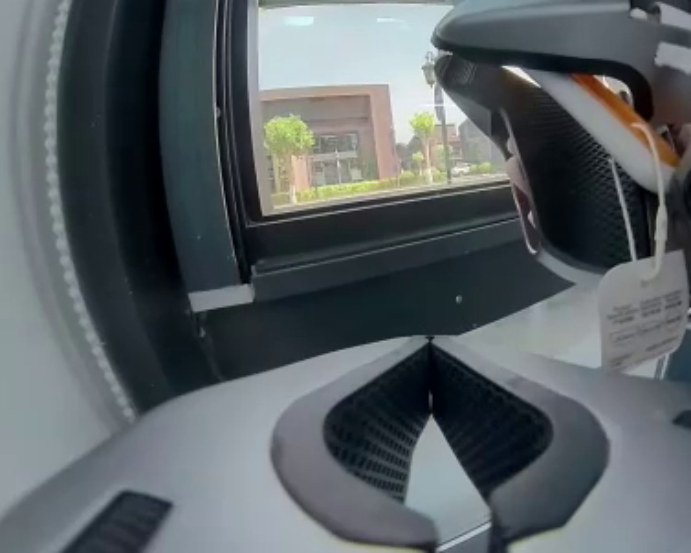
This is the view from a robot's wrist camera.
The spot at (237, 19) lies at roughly 5 inches from the camera.
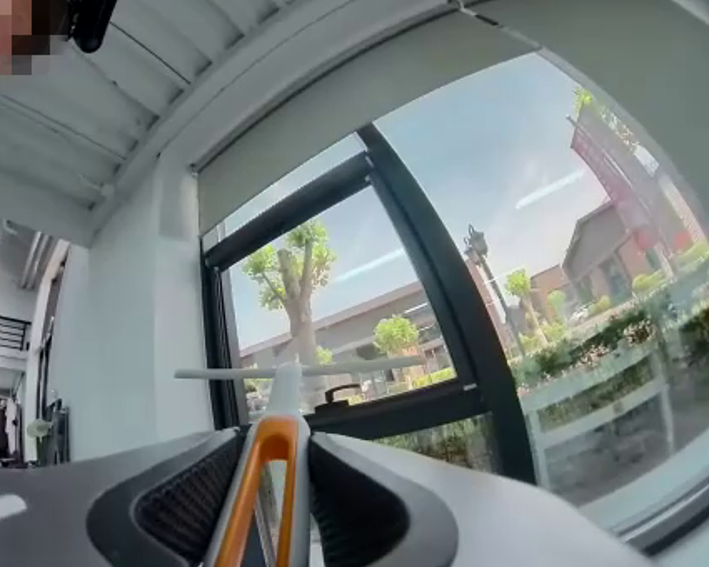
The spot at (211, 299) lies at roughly 39 inches from the camera.
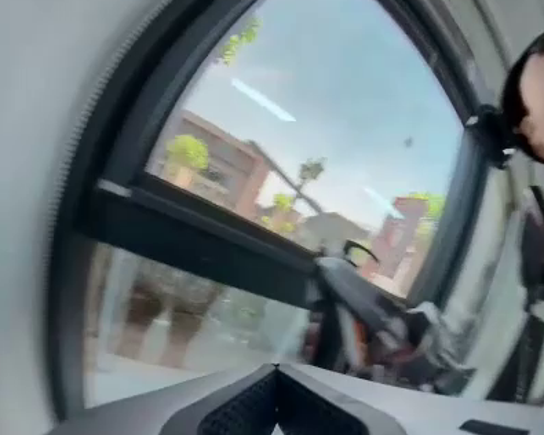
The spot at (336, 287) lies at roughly 7 inches from the camera.
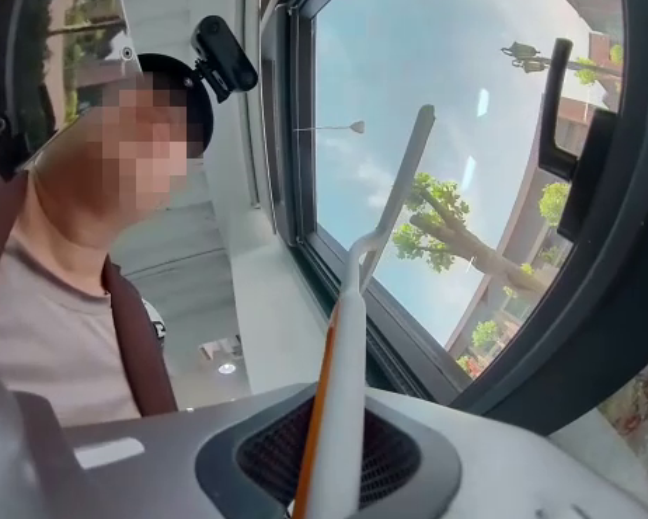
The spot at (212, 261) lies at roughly 70 inches from the camera.
